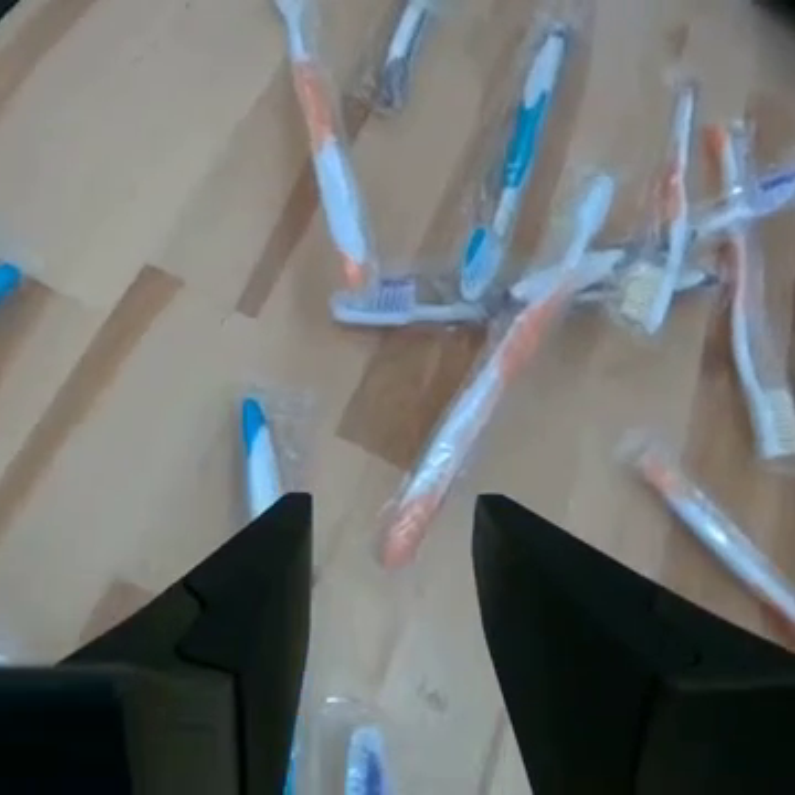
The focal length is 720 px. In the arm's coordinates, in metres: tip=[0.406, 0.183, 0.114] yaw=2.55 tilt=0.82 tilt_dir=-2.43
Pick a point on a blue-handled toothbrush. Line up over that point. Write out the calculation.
Blue-handled toothbrush: pixel (263, 469)
Where the gripper would land: (250, 621)
Gap right in the picture ≈ 0.000 m
Gap up in the picture ≈ 0.046 m
Picture right, in the arm's axes = (cos(yaw), sin(yaw)) = (cos(2.55), sin(2.55)) = (-0.830, 0.558)
Picture up, in the arm's axes = (-sin(yaw), cos(yaw)) = (-0.558, -0.830)
Move = gap right * picture right + gap up * picture up = 0.000 * (-0.830, 0.558) + 0.046 * (-0.558, -0.830) = (-0.026, -0.038) m
Target = tip + move = (0.406, 0.183) + (-0.026, -0.038) = (0.380, 0.145) m
Distance to move = sqrt((-0.026)^2 + (-0.038)^2) = 0.046 m
Lined up already (within 0.02 m)? 0.046 >= 0.02, so no
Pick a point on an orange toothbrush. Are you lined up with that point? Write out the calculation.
Orange toothbrush: pixel (471, 431)
Where the gripper would land: (250, 621)
Gap right in the picture ≈ 0.074 m
Gap up in the picture ≈ 0.067 m
Picture right, in the arm's axes = (cos(yaw), sin(yaw)) = (cos(2.55), sin(2.55)) = (-0.830, 0.558)
Picture up, in the arm's axes = (-sin(yaw), cos(yaw)) = (-0.558, -0.830)
Move = gap right * picture right + gap up * picture up = 0.074 * (-0.830, 0.558) + 0.067 * (-0.558, -0.830) = (-0.099, -0.014) m
Target = tip + move = (0.406, 0.183) + (-0.099, -0.014) = (0.307, 0.169) m
Distance to move = sqrt((-0.099)^2 + (-0.014)^2) = 0.100 m
Lined up (within 0.02 m)? 0.100 >= 0.02, so no
